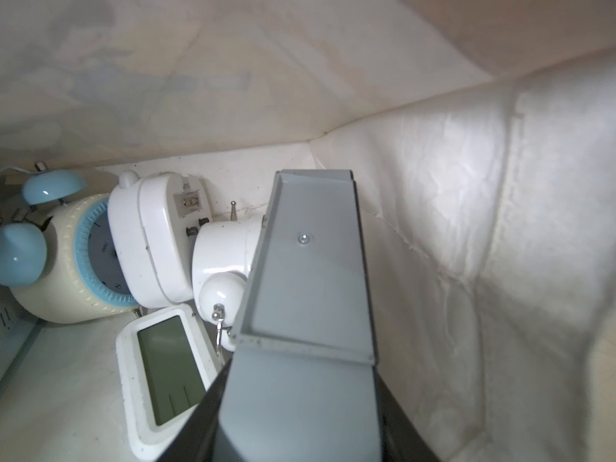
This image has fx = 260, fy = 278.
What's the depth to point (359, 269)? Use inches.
I'd say 3.8 inches.

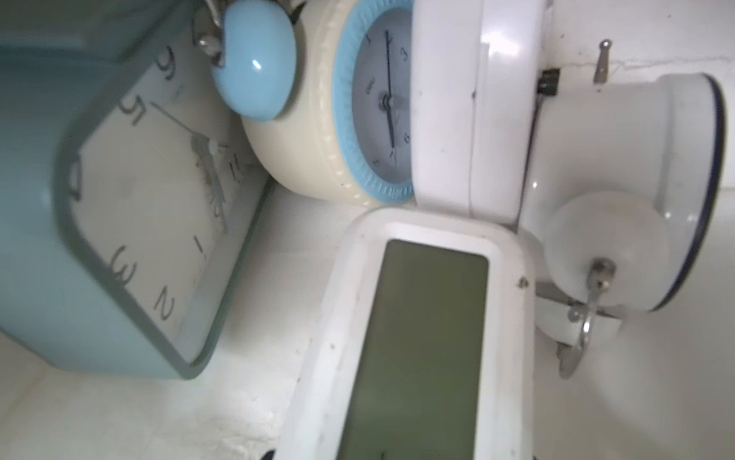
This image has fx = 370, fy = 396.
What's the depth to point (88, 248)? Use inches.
I'd say 3.1 inches.

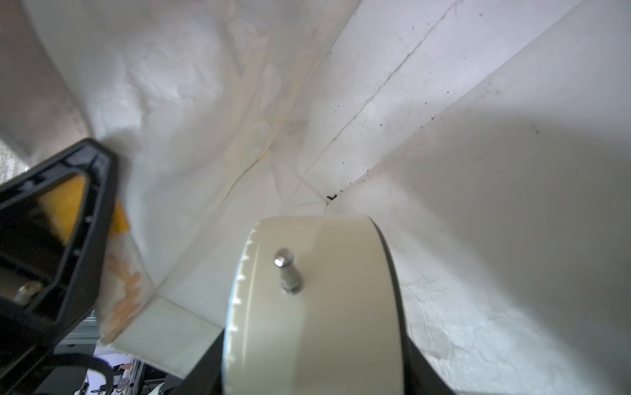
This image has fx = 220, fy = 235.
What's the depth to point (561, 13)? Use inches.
I'd say 5.4 inches.

